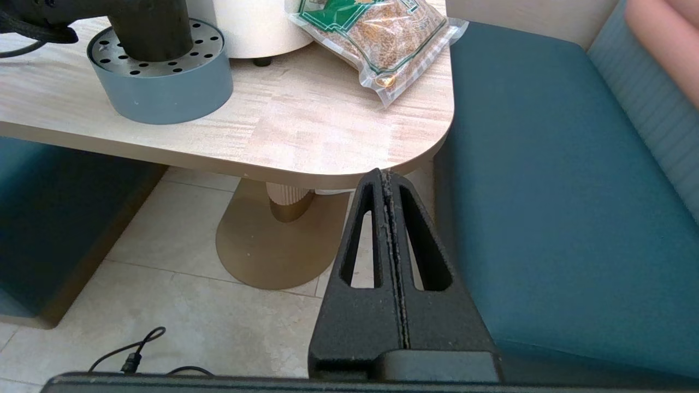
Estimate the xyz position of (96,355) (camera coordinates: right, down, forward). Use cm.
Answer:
(-62.2, 38.2, 84.9)

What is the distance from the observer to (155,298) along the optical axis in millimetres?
944

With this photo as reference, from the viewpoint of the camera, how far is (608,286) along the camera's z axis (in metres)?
0.623

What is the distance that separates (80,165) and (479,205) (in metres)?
0.899

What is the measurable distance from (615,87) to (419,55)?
3.303ft

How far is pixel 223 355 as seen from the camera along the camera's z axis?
2.847 ft

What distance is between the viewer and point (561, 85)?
1.028m

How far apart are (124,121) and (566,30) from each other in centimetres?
140.0

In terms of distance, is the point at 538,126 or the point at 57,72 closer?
the point at 57,72

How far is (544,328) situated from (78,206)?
101.6 cm

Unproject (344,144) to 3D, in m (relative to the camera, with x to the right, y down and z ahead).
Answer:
(-0.007, -0.051, 0.337)

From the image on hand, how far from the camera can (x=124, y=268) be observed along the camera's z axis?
3.240 feet

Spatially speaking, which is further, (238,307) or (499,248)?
(238,307)

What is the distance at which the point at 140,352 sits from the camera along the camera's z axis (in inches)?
33.74

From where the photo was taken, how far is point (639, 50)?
989mm

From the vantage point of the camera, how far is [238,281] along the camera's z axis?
38.92 inches

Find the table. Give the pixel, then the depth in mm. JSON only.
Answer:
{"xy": [306, 131], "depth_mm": 345}

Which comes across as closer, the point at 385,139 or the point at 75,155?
the point at 385,139
